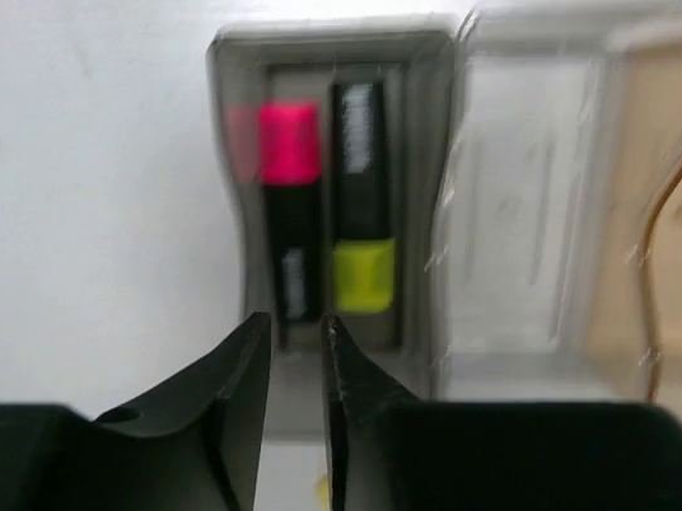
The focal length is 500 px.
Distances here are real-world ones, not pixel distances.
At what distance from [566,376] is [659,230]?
0.286 ft

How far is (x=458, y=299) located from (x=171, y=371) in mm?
188

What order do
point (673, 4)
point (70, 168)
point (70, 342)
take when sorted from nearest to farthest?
point (673, 4) → point (70, 168) → point (70, 342)

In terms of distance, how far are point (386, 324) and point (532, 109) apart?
0.122 meters

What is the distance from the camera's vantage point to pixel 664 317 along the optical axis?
26.0cm

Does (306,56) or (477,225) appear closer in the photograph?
(306,56)

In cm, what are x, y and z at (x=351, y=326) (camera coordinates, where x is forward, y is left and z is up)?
(25.6, -0.5, -3.6)

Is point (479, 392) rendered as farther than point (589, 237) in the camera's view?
Yes

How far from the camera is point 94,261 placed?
0.835ft

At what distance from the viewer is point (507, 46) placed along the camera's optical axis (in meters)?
0.220

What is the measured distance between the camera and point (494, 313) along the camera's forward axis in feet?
0.854

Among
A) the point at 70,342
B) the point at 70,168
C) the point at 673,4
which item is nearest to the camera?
the point at 673,4

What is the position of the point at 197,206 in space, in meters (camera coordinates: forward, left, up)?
(0.244, 0.071, 0.024)

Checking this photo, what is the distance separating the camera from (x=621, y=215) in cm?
24.3

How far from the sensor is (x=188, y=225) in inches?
9.75

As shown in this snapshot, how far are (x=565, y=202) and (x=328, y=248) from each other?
0.114 metres

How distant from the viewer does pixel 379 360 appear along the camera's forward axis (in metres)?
0.104

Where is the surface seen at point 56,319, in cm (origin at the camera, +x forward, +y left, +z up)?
(26.6, 15.7, -3.6)

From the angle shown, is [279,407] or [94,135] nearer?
[94,135]

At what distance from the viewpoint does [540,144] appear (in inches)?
9.18

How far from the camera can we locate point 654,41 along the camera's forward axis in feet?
0.717

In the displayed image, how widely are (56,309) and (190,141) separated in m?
0.123

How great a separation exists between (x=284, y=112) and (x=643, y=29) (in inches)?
6.07
